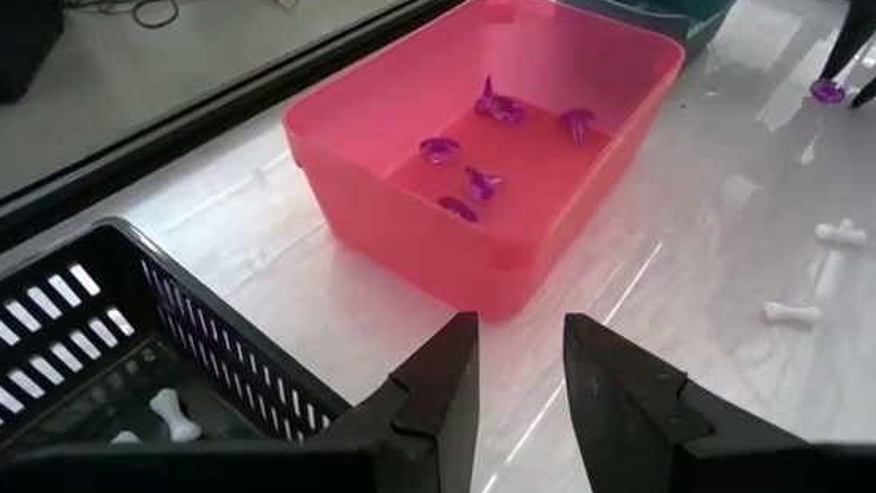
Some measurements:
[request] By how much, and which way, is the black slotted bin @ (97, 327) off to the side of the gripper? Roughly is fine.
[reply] Should be 16 centimeters left.
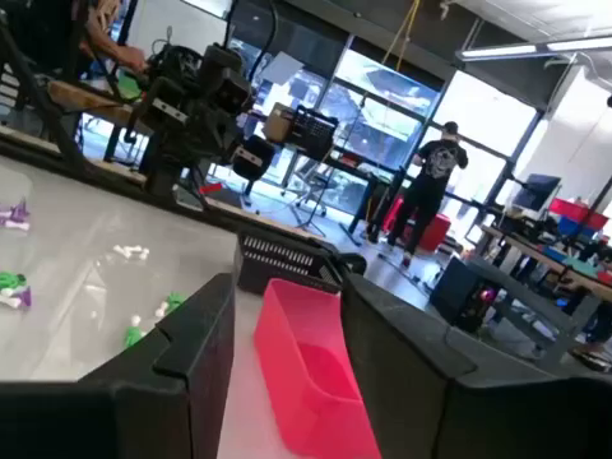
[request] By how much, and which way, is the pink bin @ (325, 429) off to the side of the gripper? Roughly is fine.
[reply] Should be 4 centimeters right.
